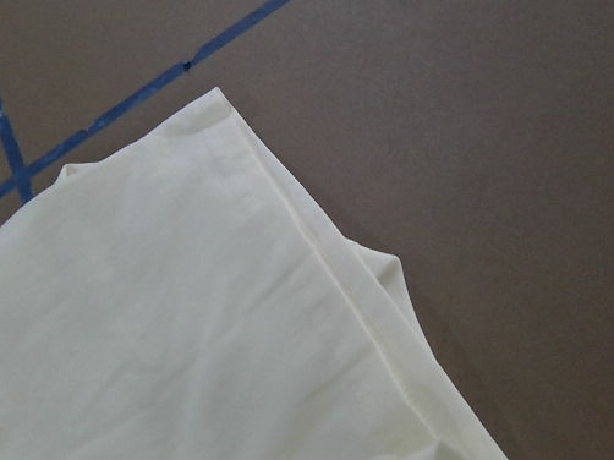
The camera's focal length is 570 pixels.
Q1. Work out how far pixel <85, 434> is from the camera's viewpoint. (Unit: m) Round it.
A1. 0.28 metres.

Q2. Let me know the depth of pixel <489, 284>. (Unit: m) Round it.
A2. Close to 0.25 metres.

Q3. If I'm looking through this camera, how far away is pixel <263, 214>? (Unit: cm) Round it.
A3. That's 29 centimetres.

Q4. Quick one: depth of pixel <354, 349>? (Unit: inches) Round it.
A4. About 10 inches from the camera.

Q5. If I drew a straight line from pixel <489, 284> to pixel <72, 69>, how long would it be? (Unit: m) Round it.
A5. Straight line: 0.31 metres.

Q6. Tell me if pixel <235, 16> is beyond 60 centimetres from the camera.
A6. Nope

